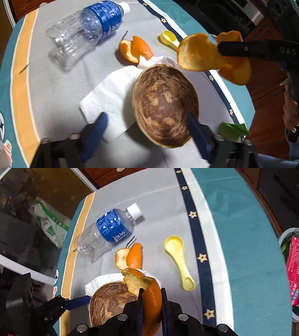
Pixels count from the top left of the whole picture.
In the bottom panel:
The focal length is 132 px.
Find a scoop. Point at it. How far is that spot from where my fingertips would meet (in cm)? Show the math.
Where the fingertips would meet: at (152, 296), depth ≈ 12.9 cm
Scoop: at (181, 260), depth ≈ 20.9 cm
Forward = object depth − fingertip depth = 20.9 − 12.9 = 8.0 cm
Right of the fingertips ≈ 4.7 cm
Down from the fingertips ≈ -3.6 cm
Distance = √(forward² + right² + down²) = √(8.0² + 4.7² + (-3.6)²) = 10.0 cm
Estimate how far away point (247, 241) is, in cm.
18.3
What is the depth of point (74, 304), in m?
0.208
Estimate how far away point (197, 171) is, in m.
0.286
